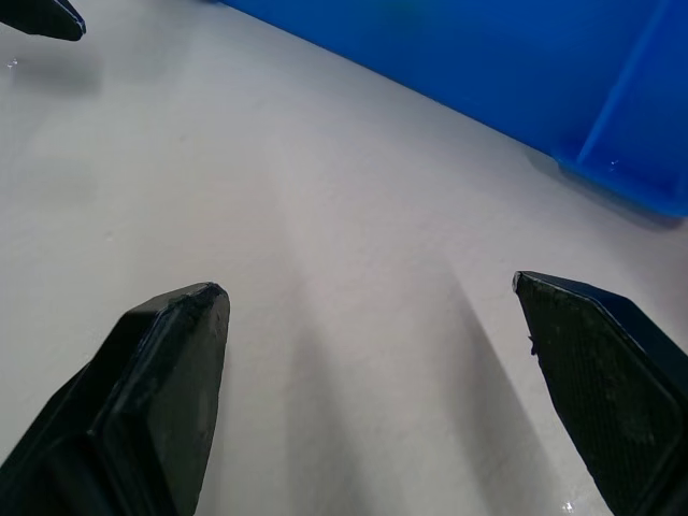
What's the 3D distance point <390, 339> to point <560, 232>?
83 millimetres or so.
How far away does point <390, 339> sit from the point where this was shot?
About 131 millimetres.
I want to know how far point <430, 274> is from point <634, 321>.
Around 83 millimetres.
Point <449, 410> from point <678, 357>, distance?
Around 67 millimetres.
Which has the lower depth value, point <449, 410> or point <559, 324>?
Point <559, 324>, I think.
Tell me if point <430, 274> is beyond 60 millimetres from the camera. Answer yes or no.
Yes
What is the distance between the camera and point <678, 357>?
61 millimetres or so.
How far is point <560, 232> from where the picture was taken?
About 161 millimetres from the camera.
